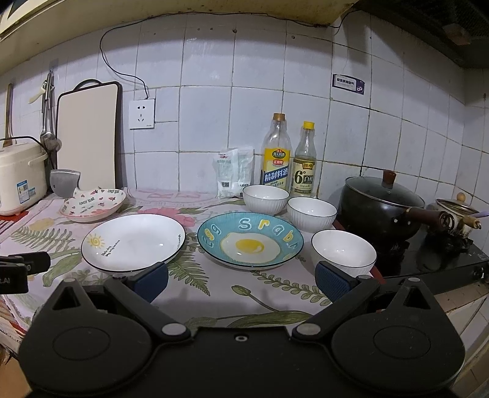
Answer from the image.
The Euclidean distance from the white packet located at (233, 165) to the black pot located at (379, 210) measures 41.8 centimetres.
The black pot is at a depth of 46.8 centimetres.
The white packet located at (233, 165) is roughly 10.6 centimetres across.
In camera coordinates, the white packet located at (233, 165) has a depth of 65.5 centimetres.
